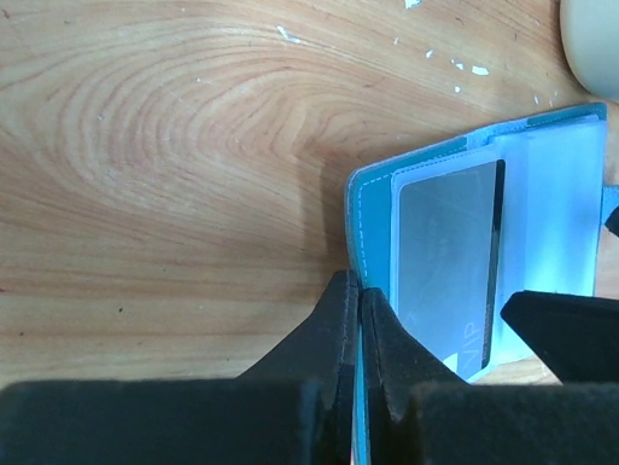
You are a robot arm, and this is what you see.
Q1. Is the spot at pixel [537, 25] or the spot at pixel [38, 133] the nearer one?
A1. spot at pixel [38, 133]

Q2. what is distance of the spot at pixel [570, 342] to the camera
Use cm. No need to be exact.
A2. 15

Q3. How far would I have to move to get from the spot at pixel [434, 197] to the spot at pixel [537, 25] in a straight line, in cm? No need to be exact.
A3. 9

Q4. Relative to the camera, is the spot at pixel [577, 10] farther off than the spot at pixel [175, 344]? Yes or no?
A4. Yes.

